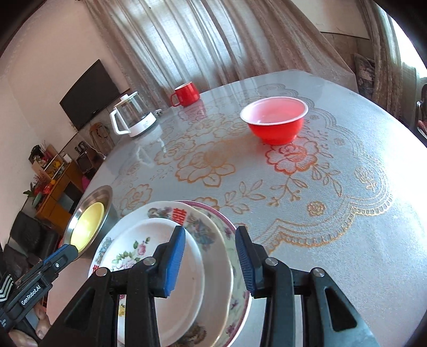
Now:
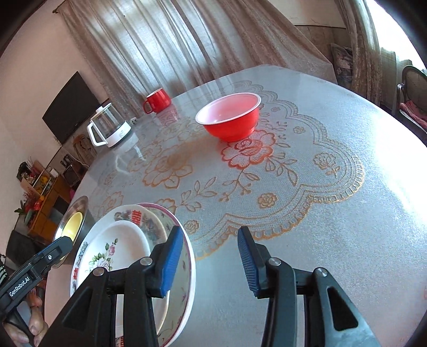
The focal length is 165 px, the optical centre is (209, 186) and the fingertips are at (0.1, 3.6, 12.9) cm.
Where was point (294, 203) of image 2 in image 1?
[340, 213]
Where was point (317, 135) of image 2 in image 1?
[355, 148]
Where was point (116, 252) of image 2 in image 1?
[147, 251]
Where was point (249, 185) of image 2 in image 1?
[297, 192]
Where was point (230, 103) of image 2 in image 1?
[275, 106]
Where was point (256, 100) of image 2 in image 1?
[303, 107]
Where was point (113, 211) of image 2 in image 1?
[146, 206]
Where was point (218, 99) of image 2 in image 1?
[260, 100]
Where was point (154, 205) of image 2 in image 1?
[198, 204]
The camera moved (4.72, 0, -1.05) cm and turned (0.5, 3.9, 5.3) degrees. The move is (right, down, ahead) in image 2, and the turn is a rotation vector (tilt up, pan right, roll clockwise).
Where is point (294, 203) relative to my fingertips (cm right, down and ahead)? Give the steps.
In image 1: (340, 213)
Lens distortion: too large to triangulate
Estimated depth ≈ 15.7 cm
Right of the camera ≈ 9.0 cm
Down from the camera ≈ 1.8 cm
From the fingertips = (right, down, depth) − fingertips = (9.0, 1.8, 15.7) − (0.1, 3.6, 12.9) = (8.9, -1.8, 2.8) cm
Between the fingers? no
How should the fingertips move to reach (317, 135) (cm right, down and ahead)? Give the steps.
In image 1: (355, 148)
Lens distortion: too large to triangulate
Estimated depth ≈ 20.3 cm
Right of the camera ≈ 16.4 cm
Down from the camera ≈ -7.8 cm
From the fingertips = (right, down, depth) − fingertips = (16.4, -7.8, 20.3) − (0.1, 3.6, 12.9) = (16.3, -11.4, 7.4) cm
Between the fingers? no
